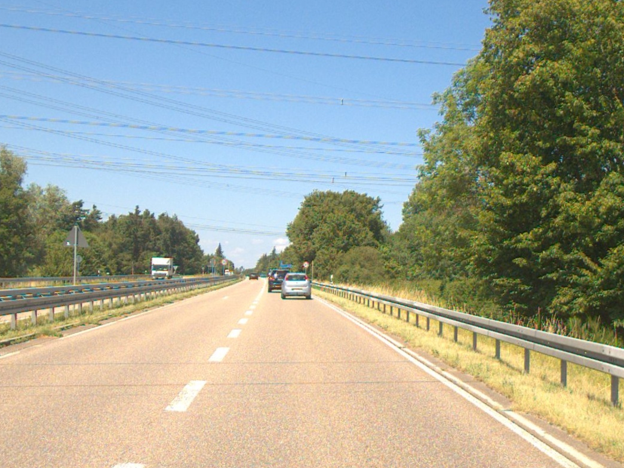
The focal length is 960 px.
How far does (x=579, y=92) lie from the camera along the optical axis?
81.8 ft

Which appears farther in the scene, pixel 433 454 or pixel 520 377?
pixel 520 377

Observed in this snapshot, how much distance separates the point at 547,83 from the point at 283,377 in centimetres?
1397

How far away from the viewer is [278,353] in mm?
18179

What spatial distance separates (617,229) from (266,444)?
17.5 metres

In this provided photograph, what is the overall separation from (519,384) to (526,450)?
4.20 m

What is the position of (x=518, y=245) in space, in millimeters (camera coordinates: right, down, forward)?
(5645, 295, 26425)

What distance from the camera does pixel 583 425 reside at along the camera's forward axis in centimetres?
938

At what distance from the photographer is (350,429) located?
945 cm

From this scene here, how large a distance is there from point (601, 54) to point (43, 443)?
20.6 metres

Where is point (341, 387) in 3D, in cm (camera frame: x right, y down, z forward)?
(40, 196, 1288)

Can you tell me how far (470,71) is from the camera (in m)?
34.9

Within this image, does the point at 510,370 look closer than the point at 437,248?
Yes

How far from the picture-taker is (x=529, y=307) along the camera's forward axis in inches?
1076

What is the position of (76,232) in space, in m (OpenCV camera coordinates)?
(-7.66, -0.05, 31.43)

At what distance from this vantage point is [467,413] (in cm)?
1048

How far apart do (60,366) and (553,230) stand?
48.5 feet

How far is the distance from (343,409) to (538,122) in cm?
1689

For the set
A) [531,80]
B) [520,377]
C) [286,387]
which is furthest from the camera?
[531,80]

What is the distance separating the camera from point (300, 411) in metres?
10.6

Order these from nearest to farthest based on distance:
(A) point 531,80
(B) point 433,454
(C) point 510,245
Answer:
(B) point 433,454
(A) point 531,80
(C) point 510,245

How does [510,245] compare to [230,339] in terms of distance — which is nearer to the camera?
[230,339]

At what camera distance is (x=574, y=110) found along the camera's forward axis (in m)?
25.1
